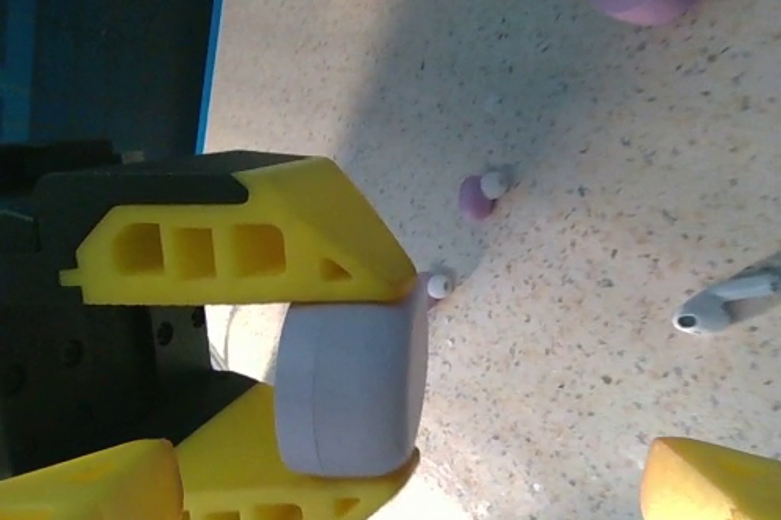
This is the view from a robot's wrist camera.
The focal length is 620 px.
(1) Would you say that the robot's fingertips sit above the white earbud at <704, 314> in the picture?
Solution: No.
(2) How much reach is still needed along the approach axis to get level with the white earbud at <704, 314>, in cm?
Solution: Something like 9.3 centimeters.
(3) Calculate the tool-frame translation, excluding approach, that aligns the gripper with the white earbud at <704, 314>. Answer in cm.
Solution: It's 9.3 centimeters right and 3.3 centimeters down.
